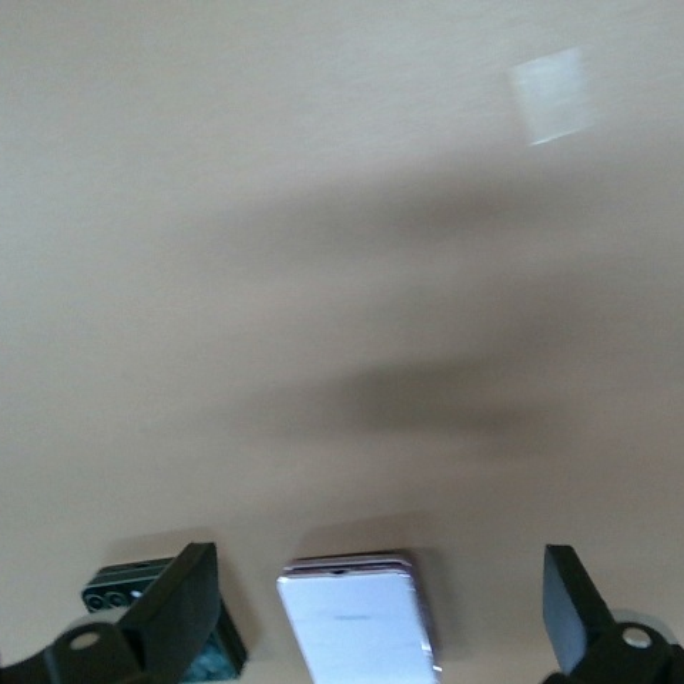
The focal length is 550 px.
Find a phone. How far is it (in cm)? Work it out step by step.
Pixel: (356, 609)
Opposite edges: (293, 627), (428, 615)
Apparent span = sqrt((428 - 293)^2 + (627 - 615)^2) = 136 px
True span ≈ 7.7 cm
Distance from the camera = focal length * true span / apparent span = 550 * 7.7 / 136 = 31.1 cm
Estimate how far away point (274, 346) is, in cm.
26.2
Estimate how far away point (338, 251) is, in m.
0.242
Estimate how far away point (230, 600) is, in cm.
32.7
